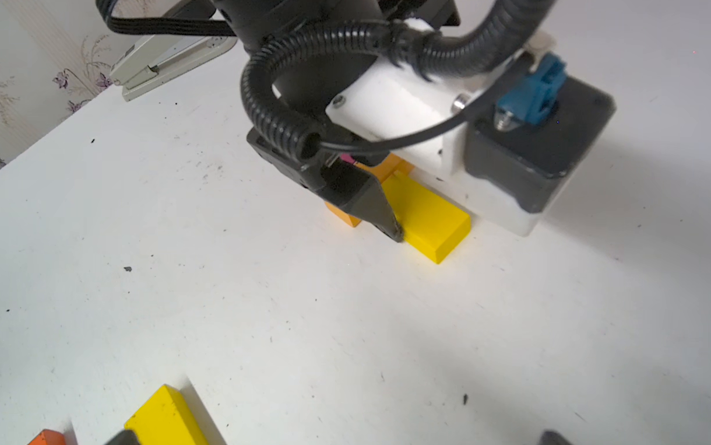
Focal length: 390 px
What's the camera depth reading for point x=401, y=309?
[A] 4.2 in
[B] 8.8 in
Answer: [B]
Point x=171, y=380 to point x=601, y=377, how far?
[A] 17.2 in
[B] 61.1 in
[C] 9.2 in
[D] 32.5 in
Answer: [C]
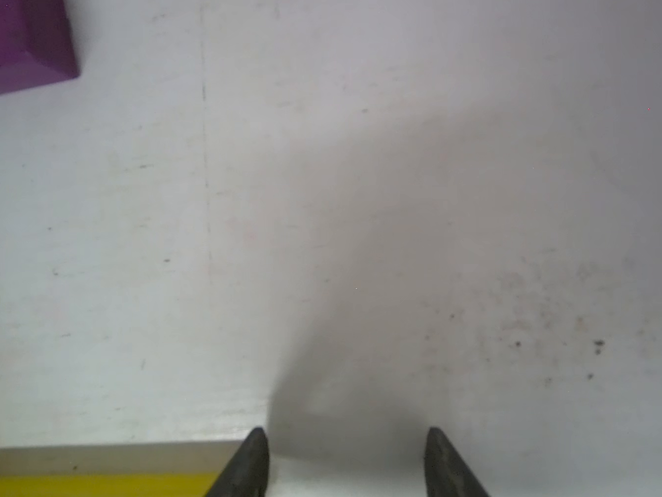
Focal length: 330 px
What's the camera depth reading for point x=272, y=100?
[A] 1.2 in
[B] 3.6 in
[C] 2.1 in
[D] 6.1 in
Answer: [B]
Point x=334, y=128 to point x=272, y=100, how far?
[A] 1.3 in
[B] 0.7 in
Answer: [B]
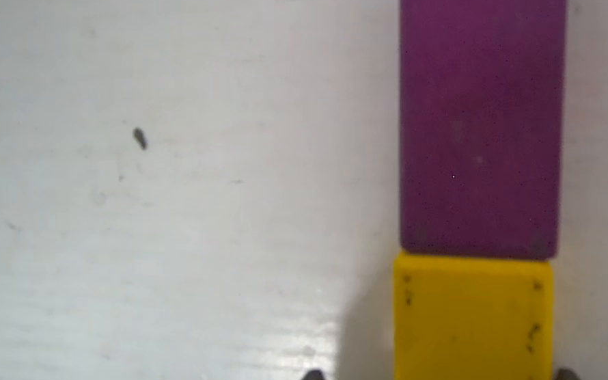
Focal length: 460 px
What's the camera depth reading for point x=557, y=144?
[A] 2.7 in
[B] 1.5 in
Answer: [A]
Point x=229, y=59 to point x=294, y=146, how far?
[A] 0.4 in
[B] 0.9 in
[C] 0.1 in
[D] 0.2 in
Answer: [B]
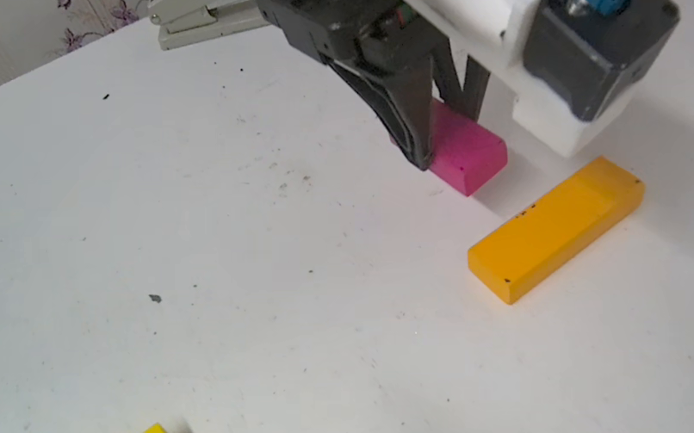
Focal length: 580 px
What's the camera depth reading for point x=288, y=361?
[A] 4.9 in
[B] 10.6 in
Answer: [B]
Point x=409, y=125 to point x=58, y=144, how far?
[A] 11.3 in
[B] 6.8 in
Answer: [A]
